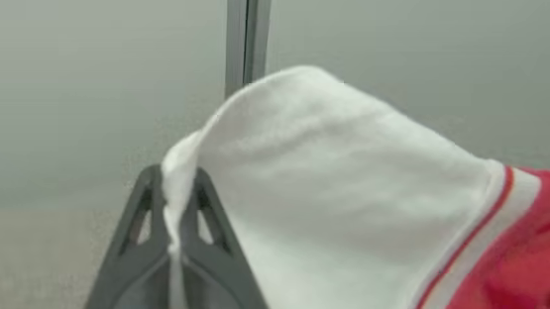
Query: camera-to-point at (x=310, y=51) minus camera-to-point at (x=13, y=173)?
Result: ~5.6 inches
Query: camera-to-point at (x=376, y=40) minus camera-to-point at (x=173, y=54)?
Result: ~6.4 inches
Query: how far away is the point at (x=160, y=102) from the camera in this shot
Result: ~27.3 inches
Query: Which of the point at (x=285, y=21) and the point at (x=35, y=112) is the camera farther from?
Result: The point at (x=285, y=21)
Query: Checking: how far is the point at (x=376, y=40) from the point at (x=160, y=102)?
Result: ~14.6 inches
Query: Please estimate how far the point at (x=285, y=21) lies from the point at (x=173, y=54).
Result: ~7.0 inches
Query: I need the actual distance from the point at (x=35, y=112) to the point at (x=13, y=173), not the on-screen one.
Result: ~4.0 inches
